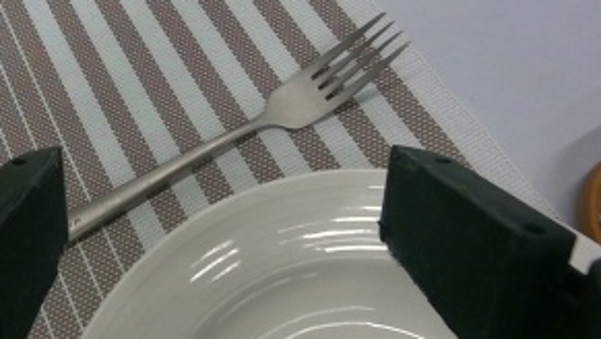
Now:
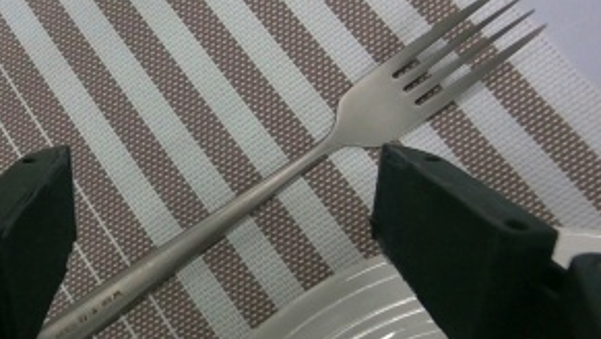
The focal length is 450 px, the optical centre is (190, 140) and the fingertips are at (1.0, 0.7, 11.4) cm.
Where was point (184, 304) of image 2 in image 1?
[130, 237]
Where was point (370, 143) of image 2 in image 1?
[291, 126]
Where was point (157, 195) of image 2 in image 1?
[123, 151]
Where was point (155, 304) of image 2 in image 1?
[107, 236]
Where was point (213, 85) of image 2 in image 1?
[180, 79]
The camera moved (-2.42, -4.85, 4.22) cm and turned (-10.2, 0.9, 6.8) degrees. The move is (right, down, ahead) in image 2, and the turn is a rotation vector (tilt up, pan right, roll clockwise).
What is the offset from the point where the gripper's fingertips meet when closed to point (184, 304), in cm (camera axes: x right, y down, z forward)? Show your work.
Same point in image 1: (130, 237)
Lens distortion: small
Corrected for the turn = (130, 237) rotated by (10.2, -0.9, -6.8) degrees = (131, 162)
Parallax in y = 162 - 304 = -142 px
Pixels from centre = 162 - 140 = 22 px
Depth = (focal length * move down - pixels from centre * move ahead) / parallax = (450 * (-4.85) - 22 * 4.22) / (-142) = (-2182.5 - 92.84) / (-142) = -2275.34 / (-142) = 16.0 cm
Right of the camera = (x - centre x) * depth / focal length = (184 - 190) * 16.0 / 450 = -0.2 cm
Down from the camera = (y - centre y) * depth / focal length = (304 - 140) * 16.0 / 450 = 5.8 cm
From the fingertips = (right, down, depth) - fingertips = (-0.2, 5.8, 16.0) - (1.0, 0.7, 11.4) = (-1.2, 5.1, 4.6) cm
If I closed now, would that point be between the fingertips? no
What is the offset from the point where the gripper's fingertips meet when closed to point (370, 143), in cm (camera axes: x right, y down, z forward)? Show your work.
Same point in image 1: (291, 126)
Lens distortion: small
Corrected for the turn = (291, 126) rotated by (10.2, -0.9, -6.8) degrees = (279, 33)
Parallax in y = 33 - 143 = -110 px
Pixels from centre = 33 - 140 = -107 px
Depth = (focal length * move down - pixels from centre * move ahead) / parallax = (450 * (-4.85) - (-107) * 4.22) / (-110) = (-2182.5 - (-451.54)) / (-110) = -1730.96 / (-110) = 15.7 cm
Right of the camera = (x - centre x) * depth / focal length = (370 - 190) * 15.7 / 450 = 6.3 cm
Down from the camera = (y - centre y) * depth / focal length = (143 - 140) * 15.7 / 450 = 0.1 cm
From the fingertips = (right, down, depth) - fingertips = (6.3, 0.1, 15.7) - (1.0, 0.7, 11.4) = (5.3, -0.6, 4.3) cm
If I closed now, would that point be between the fingertips? no
